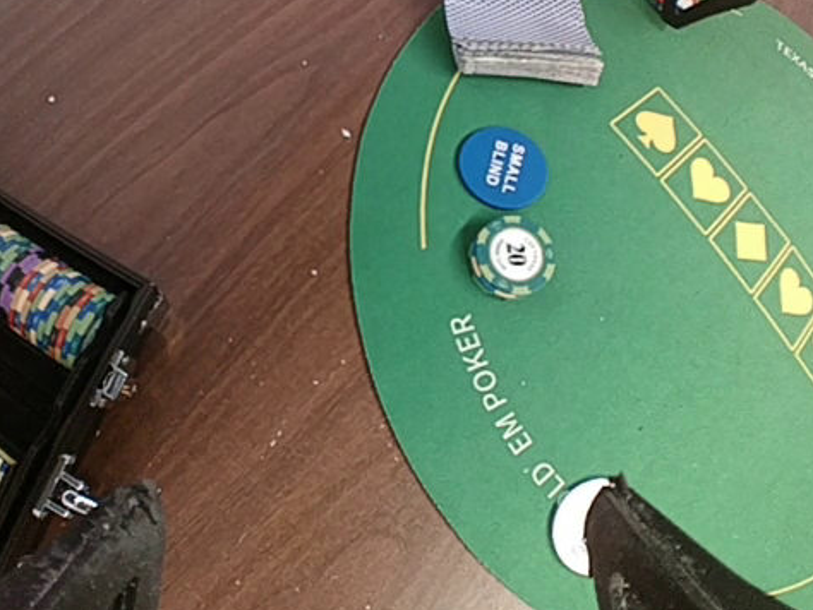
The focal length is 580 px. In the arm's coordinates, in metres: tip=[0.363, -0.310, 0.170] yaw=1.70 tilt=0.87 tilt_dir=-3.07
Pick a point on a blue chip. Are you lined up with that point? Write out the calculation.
Blue chip: pixel (503, 167)
Where the gripper would land, going straight down: (354, 495)
Gap right in the image ≈ 0.076 m
Gap up in the image ≈ 0.163 m
Image right, in the arm's axes = (cos(yaw), sin(yaw)) = (cos(1.70), sin(1.70)) = (-0.129, 0.992)
Image up, in the arm's axes = (-sin(yaw), cos(yaw)) = (-0.992, -0.129)
Move = gap right · image right + gap up · image up = 0.076 · (-0.129, 0.992) + 0.163 · (-0.992, -0.129) = (-0.172, 0.054) m
New position = tip + move = (0.363, -0.310) + (-0.172, 0.054) = (0.191, -0.256) m
Length of the move = √((-0.172)² + 0.054²) = 0.180 m
Lined up (within 0.02 m)? 0.180 ≥ 0.02, so no
